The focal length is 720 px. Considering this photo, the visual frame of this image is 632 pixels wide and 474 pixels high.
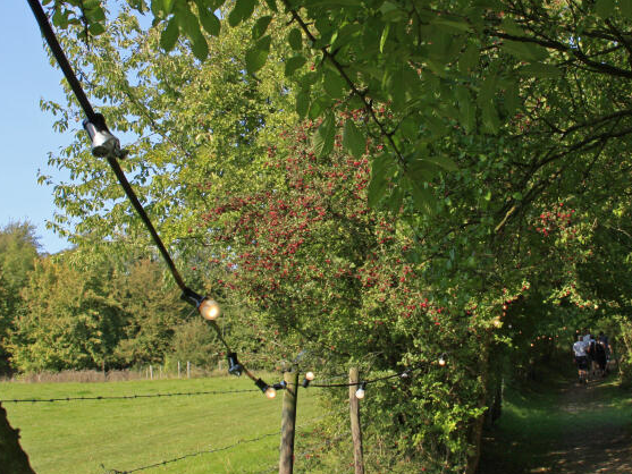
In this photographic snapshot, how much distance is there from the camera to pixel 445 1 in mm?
3404

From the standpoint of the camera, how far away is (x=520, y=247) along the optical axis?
6434 mm

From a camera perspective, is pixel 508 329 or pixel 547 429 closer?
pixel 508 329

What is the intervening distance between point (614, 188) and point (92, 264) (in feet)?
57.7

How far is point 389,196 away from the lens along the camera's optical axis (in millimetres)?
4063

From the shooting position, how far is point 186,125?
2007 centimetres

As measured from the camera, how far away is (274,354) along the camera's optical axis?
1241 centimetres

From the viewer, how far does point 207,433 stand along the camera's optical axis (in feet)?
57.3

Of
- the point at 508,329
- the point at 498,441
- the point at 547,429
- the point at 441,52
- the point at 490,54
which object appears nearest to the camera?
the point at 441,52

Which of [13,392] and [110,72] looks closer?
[110,72]

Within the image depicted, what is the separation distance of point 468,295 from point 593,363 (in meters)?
27.6

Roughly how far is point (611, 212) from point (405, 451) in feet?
16.0

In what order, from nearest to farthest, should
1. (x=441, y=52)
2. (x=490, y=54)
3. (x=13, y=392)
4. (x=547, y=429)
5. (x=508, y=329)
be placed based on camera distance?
(x=441, y=52)
(x=490, y=54)
(x=508, y=329)
(x=547, y=429)
(x=13, y=392)

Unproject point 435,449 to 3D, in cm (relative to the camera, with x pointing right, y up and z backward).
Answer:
(188, -333, -1122)

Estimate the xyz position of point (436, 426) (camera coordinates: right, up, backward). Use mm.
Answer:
(1820, -2858, -10777)

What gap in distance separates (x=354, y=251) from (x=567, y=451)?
23.0 feet

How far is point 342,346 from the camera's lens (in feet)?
37.8

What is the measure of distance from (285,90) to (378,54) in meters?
16.1

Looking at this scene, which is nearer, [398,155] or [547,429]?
[398,155]

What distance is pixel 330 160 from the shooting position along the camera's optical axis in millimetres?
11891

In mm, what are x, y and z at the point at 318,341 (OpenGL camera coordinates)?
(49, -1729, -11886)

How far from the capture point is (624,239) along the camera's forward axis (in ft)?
40.3

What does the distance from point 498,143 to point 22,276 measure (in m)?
69.3
